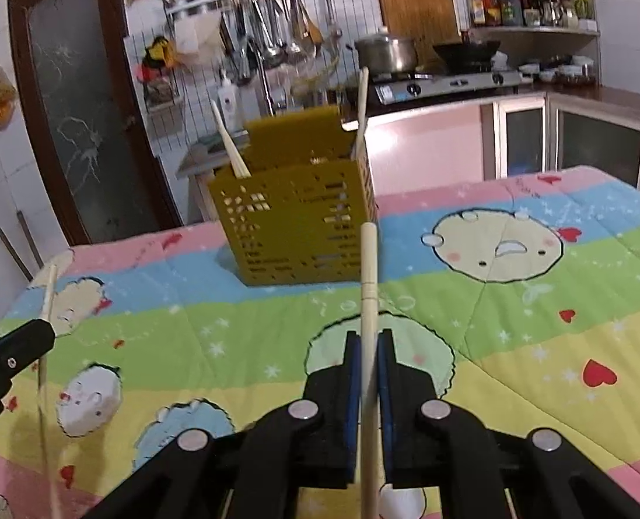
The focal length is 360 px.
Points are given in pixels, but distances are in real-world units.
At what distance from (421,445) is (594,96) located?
5.441ft

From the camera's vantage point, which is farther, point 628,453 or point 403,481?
point 628,453

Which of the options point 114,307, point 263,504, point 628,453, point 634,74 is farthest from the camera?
point 634,74

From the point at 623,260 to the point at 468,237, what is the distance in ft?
0.572

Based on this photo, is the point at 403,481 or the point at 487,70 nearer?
the point at 403,481

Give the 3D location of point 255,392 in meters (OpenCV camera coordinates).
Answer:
(-0.052, 0.104, 0.266)

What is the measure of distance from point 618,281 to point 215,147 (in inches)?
50.48

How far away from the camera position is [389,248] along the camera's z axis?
396 millimetres

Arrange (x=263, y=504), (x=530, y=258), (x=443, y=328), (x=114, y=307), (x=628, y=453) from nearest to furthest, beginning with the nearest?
(x=263, y=504), (x=628, y=453), (x=443, y=328), (x=530, y=258), (x=114, y=307)

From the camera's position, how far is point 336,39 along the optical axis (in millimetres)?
1422

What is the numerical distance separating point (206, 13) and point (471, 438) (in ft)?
5.326

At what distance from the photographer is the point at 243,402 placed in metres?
0.261

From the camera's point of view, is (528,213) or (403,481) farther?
(528,213)

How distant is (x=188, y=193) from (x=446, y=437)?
5.740ft

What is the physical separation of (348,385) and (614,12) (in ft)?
7.070

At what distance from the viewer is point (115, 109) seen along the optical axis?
138.0 cm

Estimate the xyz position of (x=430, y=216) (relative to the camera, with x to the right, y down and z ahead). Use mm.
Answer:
(134, -52, 423)

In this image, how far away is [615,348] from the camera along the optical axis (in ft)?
0.629

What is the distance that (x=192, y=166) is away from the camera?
1.060 metres

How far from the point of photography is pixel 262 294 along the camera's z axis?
1.259 ft

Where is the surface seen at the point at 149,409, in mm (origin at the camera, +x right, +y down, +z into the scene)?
(-153, 131, 270)

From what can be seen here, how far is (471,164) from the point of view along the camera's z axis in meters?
1.384

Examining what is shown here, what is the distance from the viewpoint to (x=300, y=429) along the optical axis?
0.240 ft
